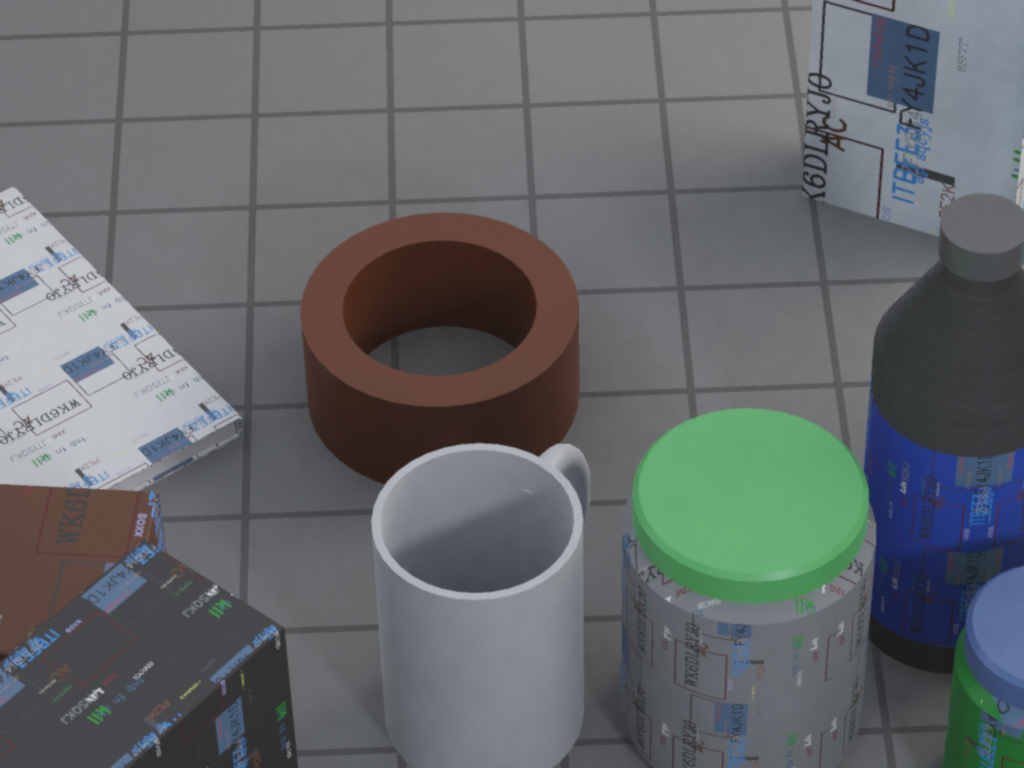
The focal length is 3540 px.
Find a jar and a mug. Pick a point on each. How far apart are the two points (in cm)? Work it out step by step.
Jar: pixel (746, 594), depth ≈ 119.0 cm
Mug: pixel (489, 645), depth ≈ 121.9 cm
Difference across the image ≈ 8.9 cm
Depth difference = 121.9 - 119.0 = 2.9 cm
Distance = √(difference across the image² + depth difference²) = √(8.9² + 2.9²) = 9.4 cm
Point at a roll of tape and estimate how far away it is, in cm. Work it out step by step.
Pixel: (431, 292)
Edges: (304, 357), (578, 332)
Span in pixels = √((578 - 304)² + (357 - 332)²) = 275 px
Real span ≈ 10.6 cm
Distance = focal length · real span / span in pixels = 3540 · 10.6 / 275 = 136.5 cm
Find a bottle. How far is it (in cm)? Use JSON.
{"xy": [948, 434], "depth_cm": 122.1}
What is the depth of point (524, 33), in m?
1.57
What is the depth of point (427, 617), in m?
1.22
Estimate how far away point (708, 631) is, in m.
1.20
